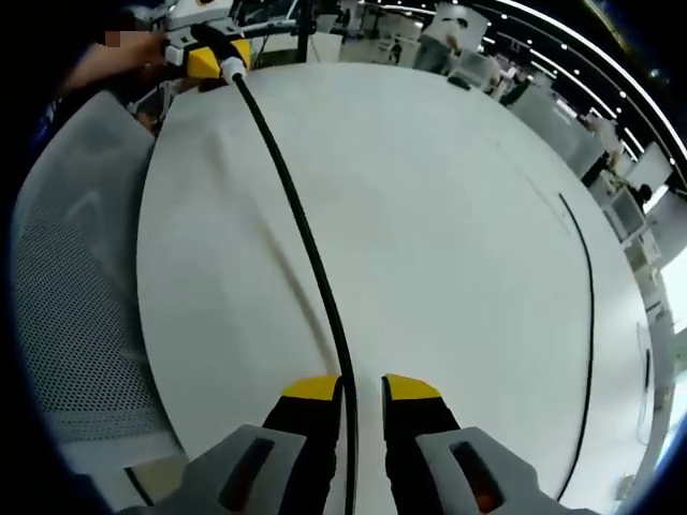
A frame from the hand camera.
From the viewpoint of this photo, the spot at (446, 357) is 14.5cm away.
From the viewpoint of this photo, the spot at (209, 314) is 13.3cm away.
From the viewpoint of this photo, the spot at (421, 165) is 24.5cm away.
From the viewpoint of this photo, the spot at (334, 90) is 33.3cm away.
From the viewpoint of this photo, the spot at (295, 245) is 16.9cm away.
